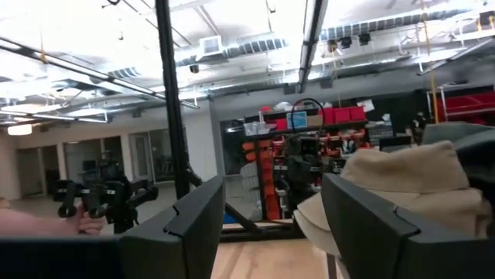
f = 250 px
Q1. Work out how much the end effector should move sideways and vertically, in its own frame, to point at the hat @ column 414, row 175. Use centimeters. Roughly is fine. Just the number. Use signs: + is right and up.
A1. (19, -9)

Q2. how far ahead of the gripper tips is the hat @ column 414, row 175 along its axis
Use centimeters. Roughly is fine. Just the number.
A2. 17

